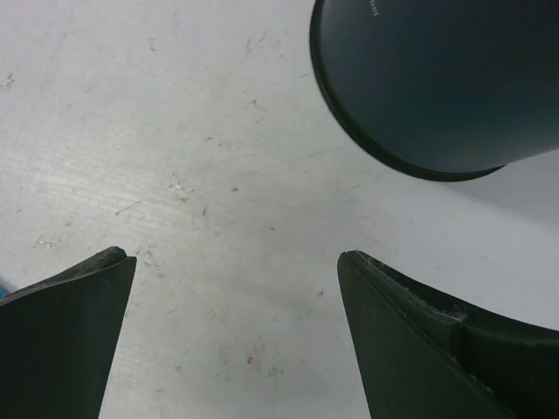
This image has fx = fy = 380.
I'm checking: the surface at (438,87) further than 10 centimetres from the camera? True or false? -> True.
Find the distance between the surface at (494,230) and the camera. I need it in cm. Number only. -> 34.8
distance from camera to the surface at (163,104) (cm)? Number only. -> 29.4
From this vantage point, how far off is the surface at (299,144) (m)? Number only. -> 0.316
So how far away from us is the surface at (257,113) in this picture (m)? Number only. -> 0.310
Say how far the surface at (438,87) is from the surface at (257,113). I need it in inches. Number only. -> 5.5
